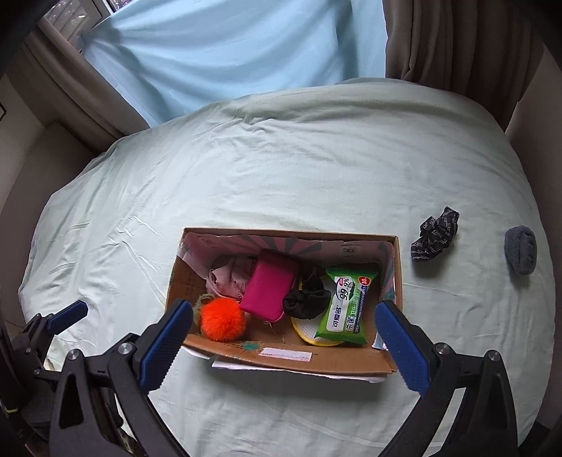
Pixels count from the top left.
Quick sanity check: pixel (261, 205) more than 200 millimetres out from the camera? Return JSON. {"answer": true}
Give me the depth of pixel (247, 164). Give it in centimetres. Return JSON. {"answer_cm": 49}
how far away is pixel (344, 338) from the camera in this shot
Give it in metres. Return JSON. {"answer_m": 0.26}
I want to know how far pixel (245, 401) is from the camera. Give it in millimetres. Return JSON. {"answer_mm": 269}
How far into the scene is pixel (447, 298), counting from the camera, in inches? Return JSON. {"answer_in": 10}
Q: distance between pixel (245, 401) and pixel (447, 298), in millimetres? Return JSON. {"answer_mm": 373}
